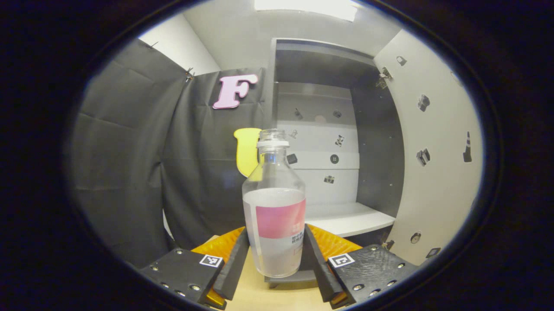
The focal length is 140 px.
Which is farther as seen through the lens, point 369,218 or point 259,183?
point 369,218

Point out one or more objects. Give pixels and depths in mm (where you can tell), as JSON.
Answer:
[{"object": "cabinet door", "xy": [432, 151]}, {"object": "open cabinet", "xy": [333, 151], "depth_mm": 564}]

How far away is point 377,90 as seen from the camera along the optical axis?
1.163 feet

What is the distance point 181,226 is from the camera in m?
0.713

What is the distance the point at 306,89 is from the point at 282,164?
64.5 cm

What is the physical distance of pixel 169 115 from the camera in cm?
79.3

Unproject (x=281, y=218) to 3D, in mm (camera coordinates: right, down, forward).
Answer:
(5, 55, 99)

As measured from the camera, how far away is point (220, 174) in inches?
30.48

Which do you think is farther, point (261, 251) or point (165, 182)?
point (165, 182)

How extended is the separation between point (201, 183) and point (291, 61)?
0.879m

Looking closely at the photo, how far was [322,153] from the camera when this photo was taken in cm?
56.2

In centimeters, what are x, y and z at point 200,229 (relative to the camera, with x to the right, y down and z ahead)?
(-52.7, 57.0, 73.6)

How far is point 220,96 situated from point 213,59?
6.540ft

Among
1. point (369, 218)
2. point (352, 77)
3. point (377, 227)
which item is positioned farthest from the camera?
point (352, 77)

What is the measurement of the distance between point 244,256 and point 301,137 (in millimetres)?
543

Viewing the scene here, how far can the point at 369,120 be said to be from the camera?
0.452 metres

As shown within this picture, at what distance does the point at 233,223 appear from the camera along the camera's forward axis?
2.445 ft

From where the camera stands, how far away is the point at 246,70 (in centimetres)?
92.6
